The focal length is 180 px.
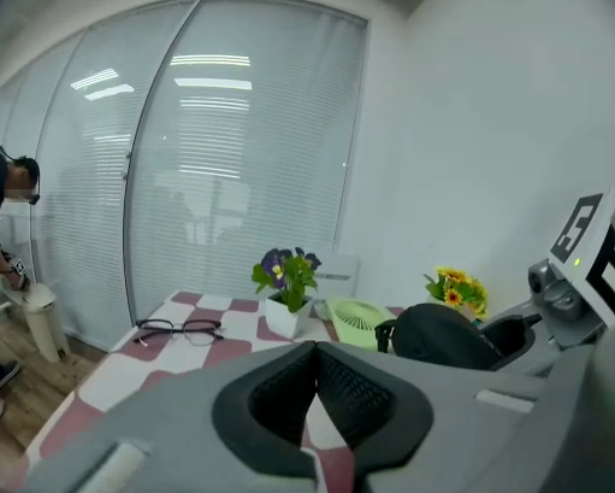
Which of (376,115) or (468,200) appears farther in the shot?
(376,115)

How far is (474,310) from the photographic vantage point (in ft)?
1.076

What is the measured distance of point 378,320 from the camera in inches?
13.38

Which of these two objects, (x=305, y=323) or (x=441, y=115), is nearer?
(x=305, y=323)

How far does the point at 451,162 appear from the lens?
1.656ft

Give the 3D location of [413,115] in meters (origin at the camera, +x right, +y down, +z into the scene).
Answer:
(0.500, -0.641, 0.694)

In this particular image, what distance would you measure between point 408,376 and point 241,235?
812 millimetres

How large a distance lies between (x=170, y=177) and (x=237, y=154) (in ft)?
1.070

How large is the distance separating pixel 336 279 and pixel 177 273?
0.768 metres

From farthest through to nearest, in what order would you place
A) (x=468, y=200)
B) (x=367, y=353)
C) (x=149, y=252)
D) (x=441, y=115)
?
(x=149, y=252) > (x=441, y=115) > (x=468, y=200) > (x=367, y=353)

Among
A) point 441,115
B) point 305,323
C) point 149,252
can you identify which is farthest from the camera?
point 149,252

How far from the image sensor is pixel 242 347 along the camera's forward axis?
0.826 feet

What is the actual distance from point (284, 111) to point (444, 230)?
0.825m

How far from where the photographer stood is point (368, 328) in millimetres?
306

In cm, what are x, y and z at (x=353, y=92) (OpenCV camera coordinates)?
(22.6, -79.8, 76.7)

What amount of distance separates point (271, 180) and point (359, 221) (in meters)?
0.457

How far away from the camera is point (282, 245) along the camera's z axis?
830 mm

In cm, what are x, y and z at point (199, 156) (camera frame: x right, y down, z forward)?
(-47.8, -40.2, 70.0)

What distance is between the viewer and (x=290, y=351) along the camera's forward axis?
0.091 meters

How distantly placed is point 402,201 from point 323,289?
55.7 centimetres

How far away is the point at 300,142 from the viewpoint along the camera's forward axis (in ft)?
2.520

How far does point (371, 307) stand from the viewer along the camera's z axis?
0.380m
